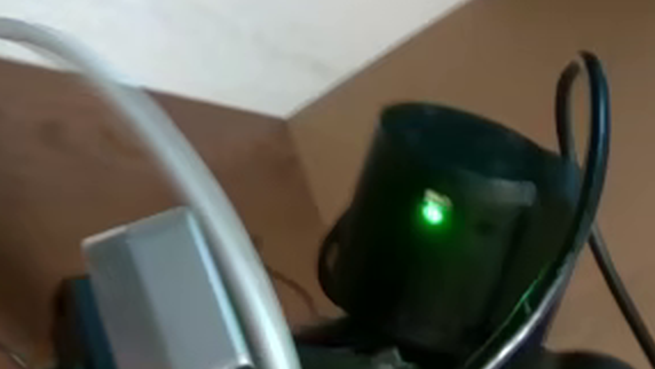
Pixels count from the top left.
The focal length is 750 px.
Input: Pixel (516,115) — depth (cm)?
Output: 97.1 centimeters
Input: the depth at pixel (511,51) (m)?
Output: 0.976 meters
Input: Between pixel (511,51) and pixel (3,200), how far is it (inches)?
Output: 25.5 inches
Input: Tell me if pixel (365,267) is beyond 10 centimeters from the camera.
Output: yes
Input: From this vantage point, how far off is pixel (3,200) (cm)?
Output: 65.6 centimeters
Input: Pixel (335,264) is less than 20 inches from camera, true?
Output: yes
